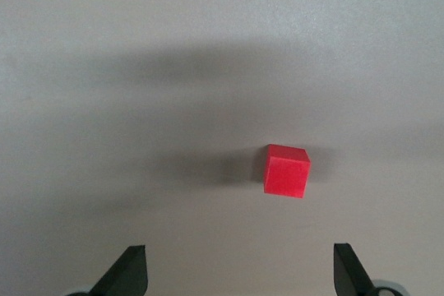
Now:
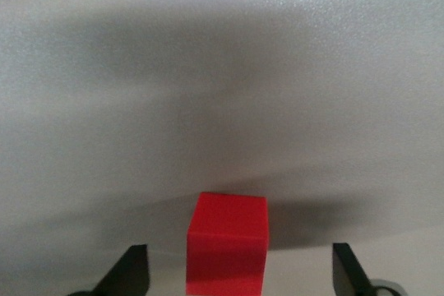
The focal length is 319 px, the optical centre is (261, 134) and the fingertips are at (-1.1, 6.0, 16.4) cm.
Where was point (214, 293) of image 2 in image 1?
[279, 191]
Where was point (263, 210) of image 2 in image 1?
[305, 154]
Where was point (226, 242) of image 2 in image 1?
[288, 163]
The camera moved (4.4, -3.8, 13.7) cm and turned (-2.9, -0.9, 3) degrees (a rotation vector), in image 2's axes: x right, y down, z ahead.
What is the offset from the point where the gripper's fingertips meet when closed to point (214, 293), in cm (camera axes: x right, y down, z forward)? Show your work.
Match in image 1: (279, 191)
Lens distortion: small
Without the rotation = (279, 191) rotated by (2.9, 0.9, -3) degrees = (286, 173)
Shift in y = 173 - 293 = -120 px
Pixels from centre = 173 - 134 = 39 px
Depth = (focal length × move down - pixels from centre × move ahead) / shift = (319 × (-3.8) - 39 × 13.7) / (-120) = (-1212.2 - 534.3) / (-120) = -1746.5 / (-120) = 14.6 cm
Right of the camera = (x - centre x) × depth / focal length = (214 - 261) × 14.6 / 319 = -2.2 cm
Down from the camera = (y - centre y) × depth / focal length = (293 - 134) × 14.6 / 319 = 7.3 cm
From the fingertips = (right, down, depth) - fingertips = (-2.2, 7.3, 14.6) - (-1.1, 6.0, 16.4) = (-1.1, 1.3, -1.8) cm
Is that point where the fingertips would close? maybe
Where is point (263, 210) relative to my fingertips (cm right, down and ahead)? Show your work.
Match in image 1: (305, 154)
Lens distortion: small
Without the rotation = (305, 154) rotated by (2.9, 0.9, -3) degrees = (311, 135)
Shift in y = 135 - 210 = -75 px
Pixels from centre = 135 - 134 = 1 px
Depth = (focal length × move down - pixels from centre × move ahead) / shift = (319 × (-3.8) - 1 × 13.7) / (-75) = (-1212.2 - 13.7) / (-75) = -1225.9 / (-75) = 16.3 cm
Right of the camera = (x - centre x) × depth / focal length = (263 - 261) × 16.3 / 319 = 0.1 cm
Down from the camera = (y - centre y) × depth / focal length = (210 - 134) × 16.3 / 319 = 3.9 cm
From the fingertips = (right, down, depth) - fingertips = (0.1, 3.9, 16.3) - (-1.1, 6.0, 16.4) = (1.2, -2.1, -0.1) cm
Is that point where the fingertips would close? no
